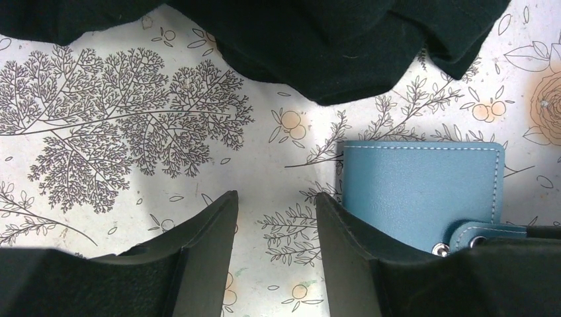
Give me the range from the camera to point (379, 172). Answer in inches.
5.3in.
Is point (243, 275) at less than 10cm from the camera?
No.
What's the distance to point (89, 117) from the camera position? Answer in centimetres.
14.7cm.
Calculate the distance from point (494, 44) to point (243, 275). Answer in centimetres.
18.6cm.
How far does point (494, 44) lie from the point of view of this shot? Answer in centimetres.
15.4cm.
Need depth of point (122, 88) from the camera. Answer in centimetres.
14.8cm.
